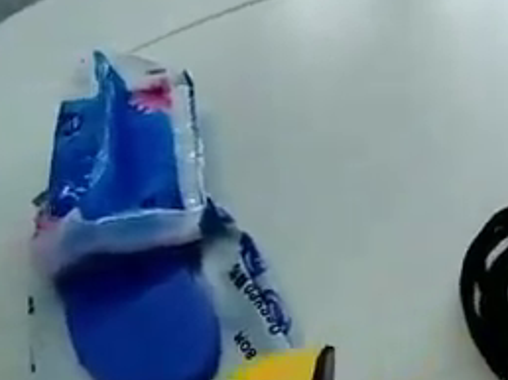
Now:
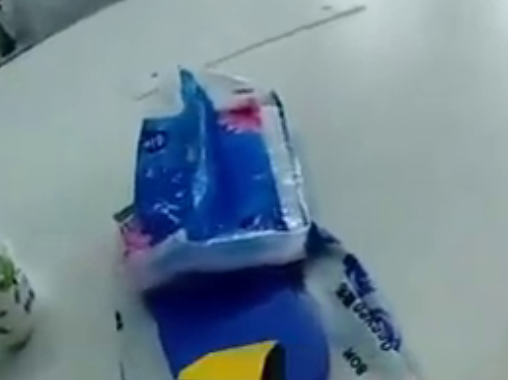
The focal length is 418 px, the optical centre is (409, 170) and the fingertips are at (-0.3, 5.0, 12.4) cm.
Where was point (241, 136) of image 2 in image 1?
[149, 117]
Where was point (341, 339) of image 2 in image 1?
[232, 322]
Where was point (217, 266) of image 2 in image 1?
[120, 248]
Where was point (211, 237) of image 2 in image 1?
[104, 215]
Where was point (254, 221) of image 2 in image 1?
[154, 201]
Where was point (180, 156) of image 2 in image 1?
[92, 138]
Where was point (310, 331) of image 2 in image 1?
[202, 314]
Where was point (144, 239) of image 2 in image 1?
[52, 221]
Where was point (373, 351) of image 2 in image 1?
[261, 335]
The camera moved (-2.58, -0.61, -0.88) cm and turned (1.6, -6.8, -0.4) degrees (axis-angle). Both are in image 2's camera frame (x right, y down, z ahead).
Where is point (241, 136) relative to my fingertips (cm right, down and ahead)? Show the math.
In image 1: (149, 117)
Lens distortion: too large to triangulate
Estimated depth ≈ 24.1 cm
Right of the camera ≈ -10.3 cm
Down from the camera ≈ -2.1 cm
From the fingertips = (right, down, depth) - fingertips = (-10.3, -2.1, 24.1) - (-0.3, 5.0, 12.4) = (-10.0, -7.1, 11.7) cm
Between the fingers? no
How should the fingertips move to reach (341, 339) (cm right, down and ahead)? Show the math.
In image 1: (232, 322)
Lens distortion: too large to triangulate
Estimated depth ≈ 16.9 cm
Right of the camera ≈ -2.9 cm
Down from the camera ≈ 7.3 cm
From the fingertips = (right, down, depth) - fingertips = (-2.9, 7.3, 16.9) - (-0.3, 5.0, 12.4) = (-2.6, 2.3, 4.5) cm
Between the fingers? no
